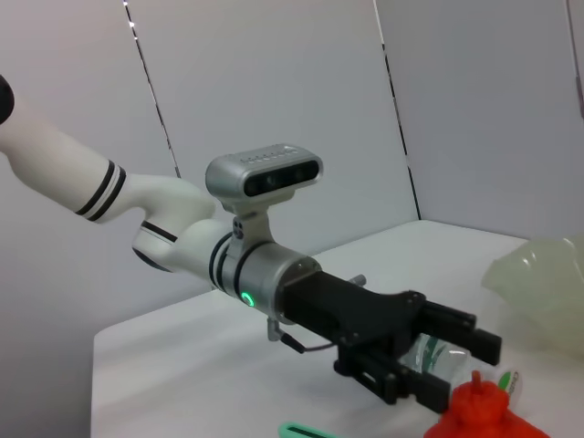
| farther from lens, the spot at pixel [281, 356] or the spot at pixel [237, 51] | the spot at pixel [237, 51] |
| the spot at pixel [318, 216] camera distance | 974 millimetres |
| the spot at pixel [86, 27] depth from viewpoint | 818 millimetres |
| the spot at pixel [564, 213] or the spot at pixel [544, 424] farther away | the spot at pixel [564, 213] |
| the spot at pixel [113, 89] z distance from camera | 840 millimetres |
